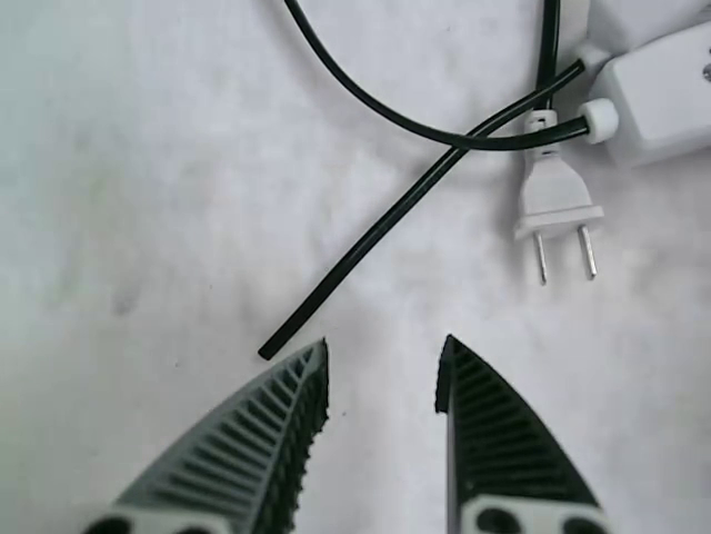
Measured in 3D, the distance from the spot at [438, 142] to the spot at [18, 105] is 130 millimeters.
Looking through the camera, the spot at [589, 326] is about 135 millimeters away.
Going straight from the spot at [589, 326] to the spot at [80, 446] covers 149 millimeters.
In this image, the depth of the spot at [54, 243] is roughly 154 millimeters.
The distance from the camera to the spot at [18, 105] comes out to 158 millimeters.
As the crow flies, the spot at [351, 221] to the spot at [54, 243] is 91 millimeters.
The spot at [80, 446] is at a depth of 151 millimeters.
